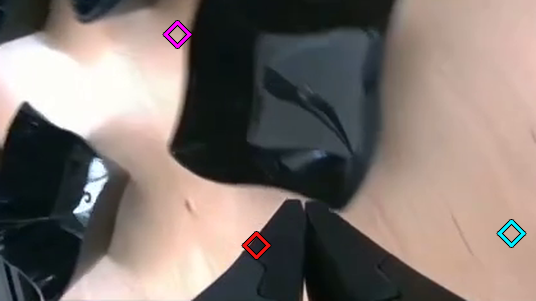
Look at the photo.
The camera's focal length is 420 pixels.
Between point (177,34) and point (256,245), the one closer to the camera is point (256,245).
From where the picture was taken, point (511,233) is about 0.148 m away.
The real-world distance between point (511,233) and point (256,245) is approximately 0.115 m.
